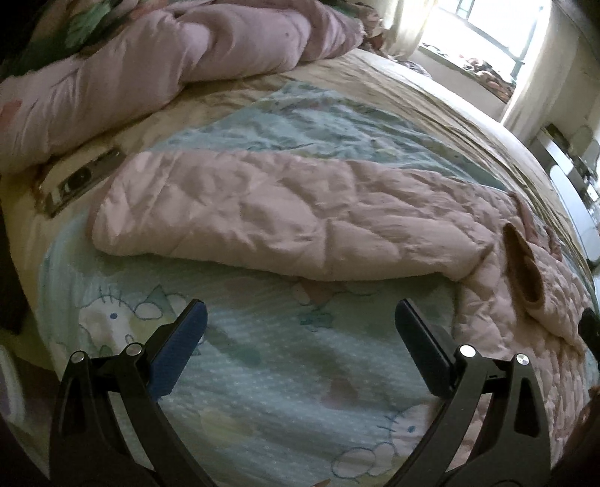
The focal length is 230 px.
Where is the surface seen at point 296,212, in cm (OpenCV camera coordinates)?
(-0.3, -2.4, 20.6)

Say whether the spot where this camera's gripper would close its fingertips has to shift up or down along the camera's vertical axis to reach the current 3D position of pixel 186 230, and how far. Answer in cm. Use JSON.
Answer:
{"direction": "up", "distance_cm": 4.2}

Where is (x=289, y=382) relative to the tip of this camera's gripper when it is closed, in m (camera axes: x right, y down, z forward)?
(-0.007, 0.070, 0.015)

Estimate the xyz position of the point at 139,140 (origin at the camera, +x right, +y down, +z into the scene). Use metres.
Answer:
(-0.271, -0.167, 0.297)

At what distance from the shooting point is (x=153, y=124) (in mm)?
325

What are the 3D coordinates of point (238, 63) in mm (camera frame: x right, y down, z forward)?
(-137, -393, 396)

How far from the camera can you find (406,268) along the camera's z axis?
18.4cm

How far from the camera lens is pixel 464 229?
0.718ft

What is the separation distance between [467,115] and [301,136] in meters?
0.921

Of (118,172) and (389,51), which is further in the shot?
(389,51)

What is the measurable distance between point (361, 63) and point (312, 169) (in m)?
0.981

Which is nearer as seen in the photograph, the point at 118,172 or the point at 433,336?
the point at 433,336

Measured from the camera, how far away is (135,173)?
196 mm

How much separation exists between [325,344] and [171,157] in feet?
0.806

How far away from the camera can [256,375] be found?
0.145 metres

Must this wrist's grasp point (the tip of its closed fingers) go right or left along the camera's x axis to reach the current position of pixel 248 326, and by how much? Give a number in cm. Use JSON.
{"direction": "left", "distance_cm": 4.0}

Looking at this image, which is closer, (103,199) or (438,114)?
(103,199)

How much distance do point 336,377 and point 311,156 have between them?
0.279m

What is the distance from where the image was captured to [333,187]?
241 millimetres

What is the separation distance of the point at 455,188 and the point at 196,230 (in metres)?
0.328

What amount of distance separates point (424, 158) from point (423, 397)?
395 millimetres

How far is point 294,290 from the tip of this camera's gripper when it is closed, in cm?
6.3

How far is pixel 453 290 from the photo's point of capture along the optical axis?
212mm

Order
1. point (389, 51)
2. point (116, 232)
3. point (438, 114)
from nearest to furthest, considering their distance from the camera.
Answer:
point (116, 232) < point (438, 114) < point (389, 51)

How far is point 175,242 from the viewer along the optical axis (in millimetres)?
165

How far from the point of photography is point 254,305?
0.588 feet

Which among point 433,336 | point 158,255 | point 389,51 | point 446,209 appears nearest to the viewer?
point 433,336
